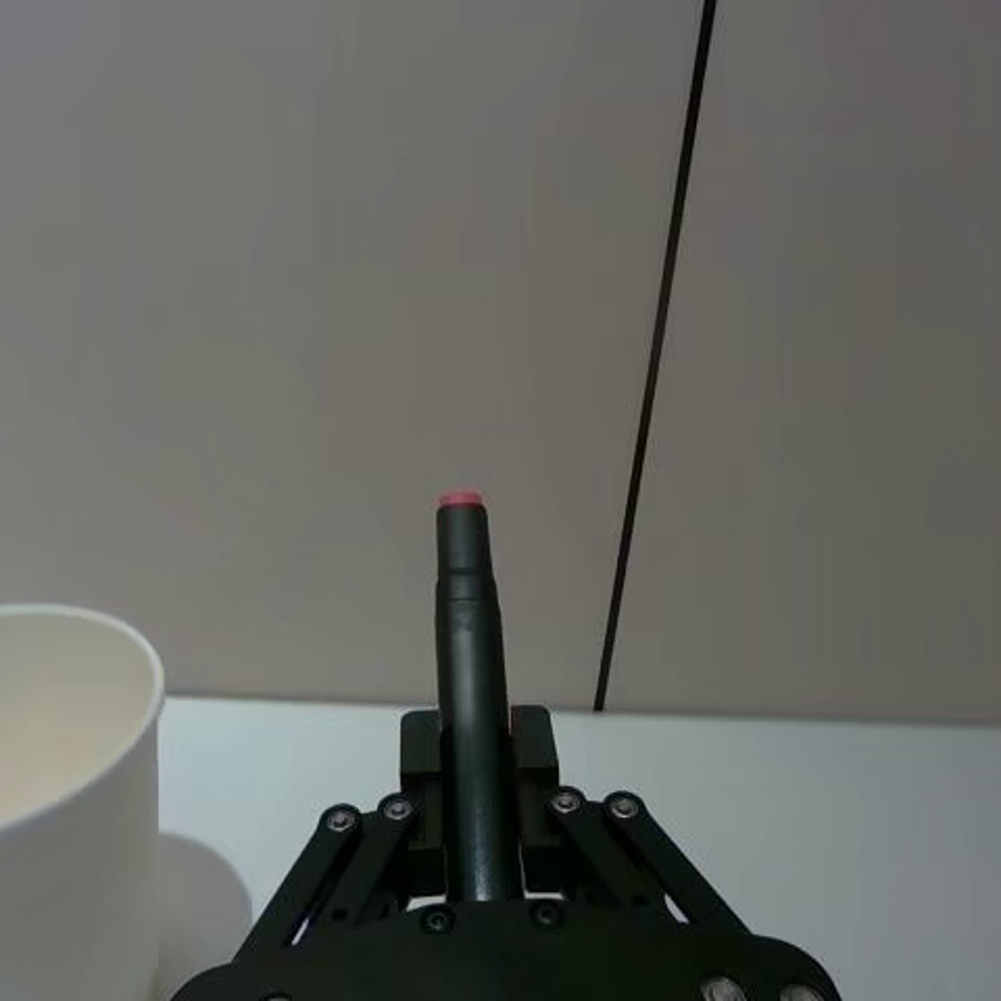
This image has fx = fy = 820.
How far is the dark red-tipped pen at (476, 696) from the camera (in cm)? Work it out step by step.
Physical size ≈ 1.3 cm
Endpoints: (438, 699), (504, 695)
Apparent size = √((504 − 438)² + (699 − 695)²) = 66 px
Depth = focal length × physical size ÷ apparent size = 820 × 1.3 ÷ 66 = 16.2 cm
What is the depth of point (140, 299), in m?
0.298
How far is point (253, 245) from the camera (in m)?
0.289
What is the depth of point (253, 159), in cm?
27.7
